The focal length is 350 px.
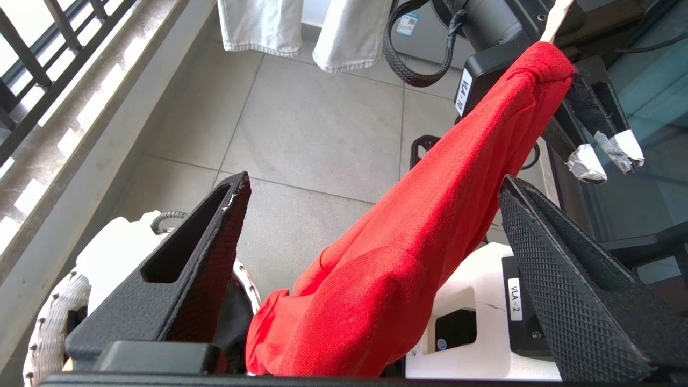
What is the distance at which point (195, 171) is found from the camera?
1120mm

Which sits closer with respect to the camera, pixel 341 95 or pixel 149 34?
pixel 149 34

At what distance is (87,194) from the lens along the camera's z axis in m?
0.877

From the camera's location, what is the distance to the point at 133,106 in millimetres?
1002

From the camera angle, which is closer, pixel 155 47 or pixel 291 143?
pixel 155 47

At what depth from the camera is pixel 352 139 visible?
1.321 meters

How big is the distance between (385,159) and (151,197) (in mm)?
790

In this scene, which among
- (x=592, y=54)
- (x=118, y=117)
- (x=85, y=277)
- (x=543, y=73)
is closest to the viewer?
(x=543, y=73)

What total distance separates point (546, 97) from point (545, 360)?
26.7 cm

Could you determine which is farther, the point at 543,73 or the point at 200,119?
the point at 200,119

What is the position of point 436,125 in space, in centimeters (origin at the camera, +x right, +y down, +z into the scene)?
(37.6, -30.0, 145.4)

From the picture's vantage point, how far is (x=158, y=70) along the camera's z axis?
1.095 m

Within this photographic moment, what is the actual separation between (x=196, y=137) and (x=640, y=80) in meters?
1.708

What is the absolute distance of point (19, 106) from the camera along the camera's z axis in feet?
2.453

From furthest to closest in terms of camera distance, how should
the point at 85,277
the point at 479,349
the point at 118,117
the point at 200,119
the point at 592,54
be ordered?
the point at 200,119
the point at 118,117
the point at 85,277
the point at 479,349
the point at 592,54

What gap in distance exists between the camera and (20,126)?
72.8 centimetres

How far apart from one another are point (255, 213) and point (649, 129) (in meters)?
1.493

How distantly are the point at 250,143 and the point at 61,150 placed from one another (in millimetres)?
544

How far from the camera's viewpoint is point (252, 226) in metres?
1.065

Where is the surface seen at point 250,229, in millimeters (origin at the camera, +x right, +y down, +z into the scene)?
(-287, 97, 1057)

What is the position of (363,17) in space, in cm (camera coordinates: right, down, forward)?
(3.9, -39.4, 76.3)

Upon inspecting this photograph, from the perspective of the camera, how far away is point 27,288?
2.439ft

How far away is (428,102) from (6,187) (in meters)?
1.382
